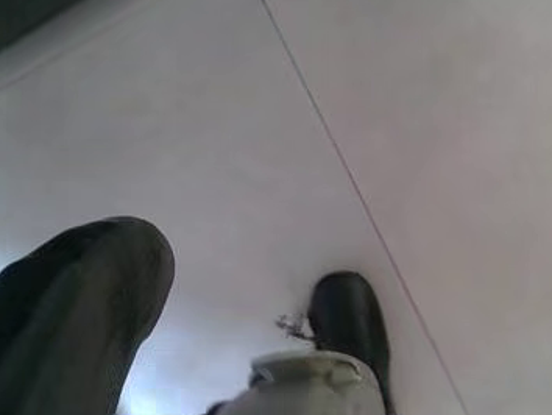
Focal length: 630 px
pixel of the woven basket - No woven basket in view.
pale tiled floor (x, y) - <491, 25>
